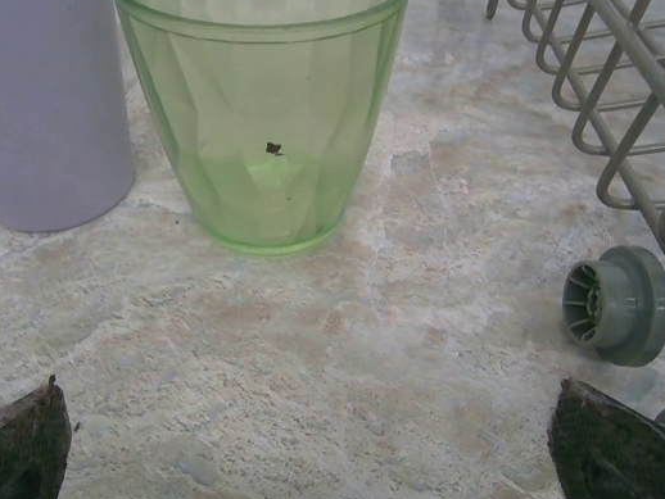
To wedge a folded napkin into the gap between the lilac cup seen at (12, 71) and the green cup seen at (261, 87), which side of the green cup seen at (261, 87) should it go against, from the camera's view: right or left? left
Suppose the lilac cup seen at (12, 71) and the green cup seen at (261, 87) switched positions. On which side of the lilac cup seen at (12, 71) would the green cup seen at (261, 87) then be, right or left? left
